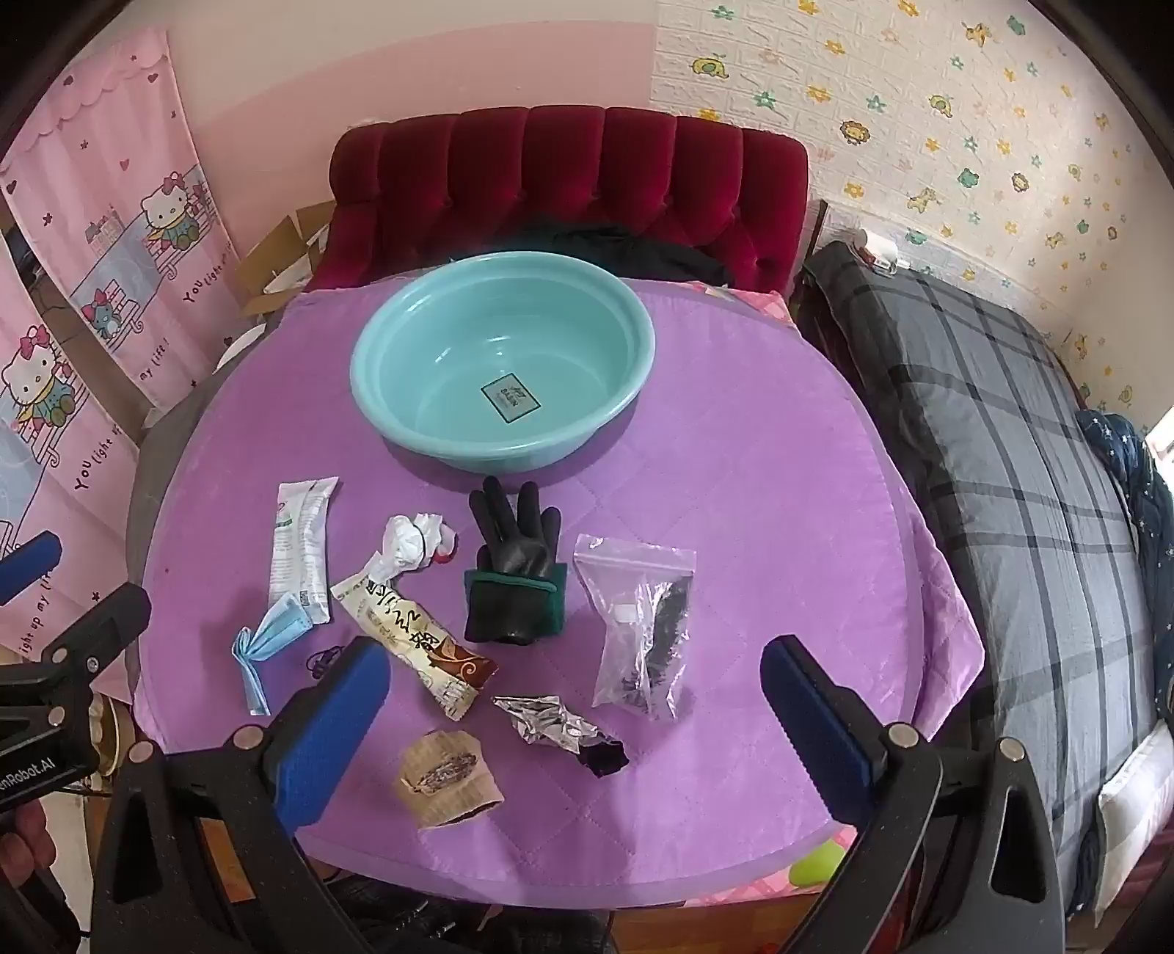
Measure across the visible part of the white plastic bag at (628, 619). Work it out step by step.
Actual size: about 12.9 cm
Edges: (620, 705), (636, 542)
Apparent size = sqrt((636 - 620)^2 + (705 - 542)^2) = 164 px
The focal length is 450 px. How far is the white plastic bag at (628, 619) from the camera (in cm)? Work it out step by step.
Depth = focal length * actual size / apparent size = 450 * 12.9 / 164 = 35.4 cm
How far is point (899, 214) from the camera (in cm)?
90.3
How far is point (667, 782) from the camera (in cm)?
28.7
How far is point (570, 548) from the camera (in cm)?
37.7
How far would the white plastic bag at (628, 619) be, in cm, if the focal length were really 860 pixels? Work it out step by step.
Depth = focal length * actual size / apparent size = 860 * 12.9 / 164 = 67.6 cm
